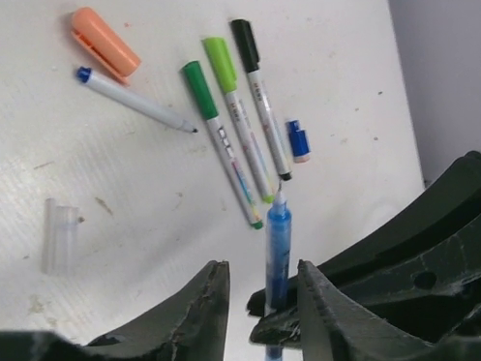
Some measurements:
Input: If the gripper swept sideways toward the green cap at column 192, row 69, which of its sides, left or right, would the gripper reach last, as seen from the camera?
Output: left
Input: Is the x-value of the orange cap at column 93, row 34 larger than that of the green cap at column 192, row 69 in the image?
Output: no
